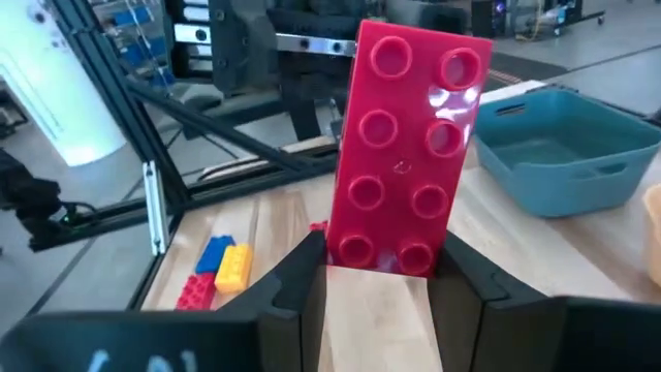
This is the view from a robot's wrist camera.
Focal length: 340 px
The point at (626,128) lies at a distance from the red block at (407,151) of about 42.7 cm.
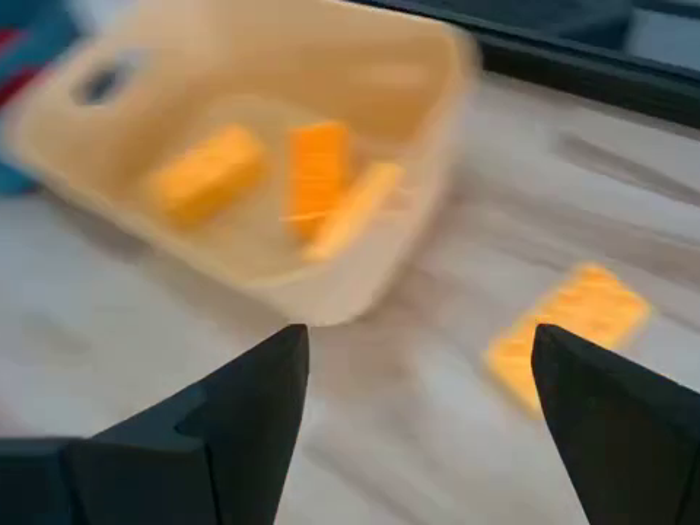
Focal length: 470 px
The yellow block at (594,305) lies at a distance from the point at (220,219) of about 20.7 cm.
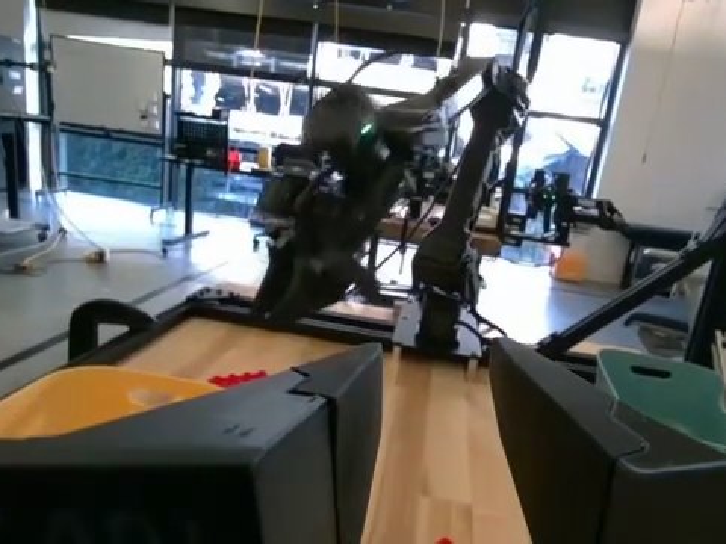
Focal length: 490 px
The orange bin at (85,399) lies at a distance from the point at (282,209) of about 22.1 cm.
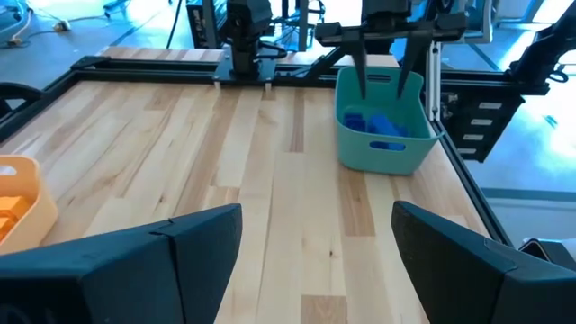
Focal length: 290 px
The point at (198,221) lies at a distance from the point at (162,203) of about 34.1 cm.
